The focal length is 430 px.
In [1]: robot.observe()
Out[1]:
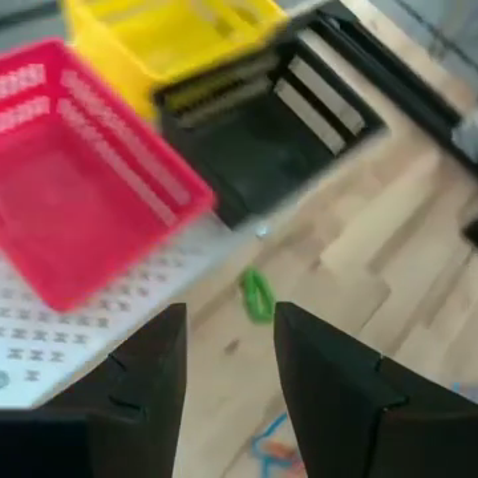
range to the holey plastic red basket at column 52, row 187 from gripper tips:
21.7 cm.
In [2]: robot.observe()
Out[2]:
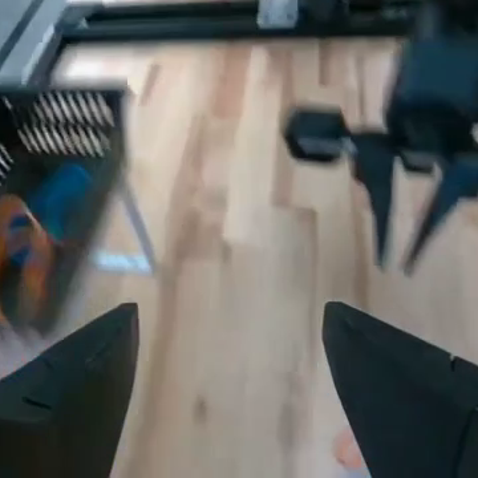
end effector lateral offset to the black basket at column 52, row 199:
Left 10.1 cm.
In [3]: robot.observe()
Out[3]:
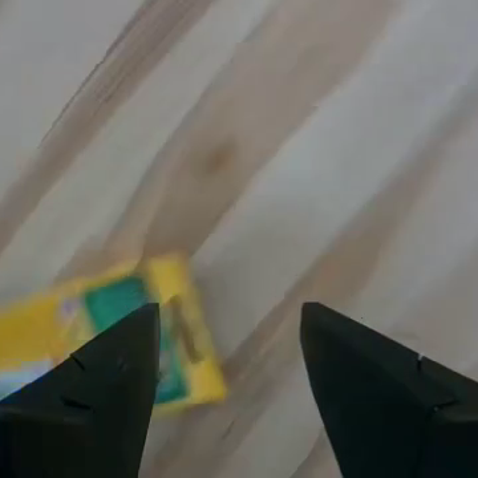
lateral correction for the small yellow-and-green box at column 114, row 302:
Left 4.8 cm.
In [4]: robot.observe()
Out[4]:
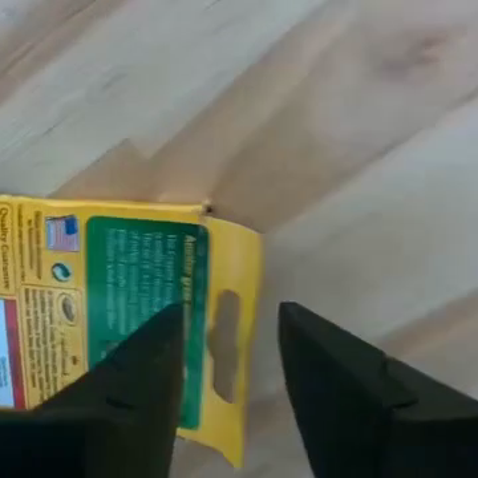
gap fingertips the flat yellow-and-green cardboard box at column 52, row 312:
5.8 cm.
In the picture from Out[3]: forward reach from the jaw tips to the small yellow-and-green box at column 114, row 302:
8.2 cm.
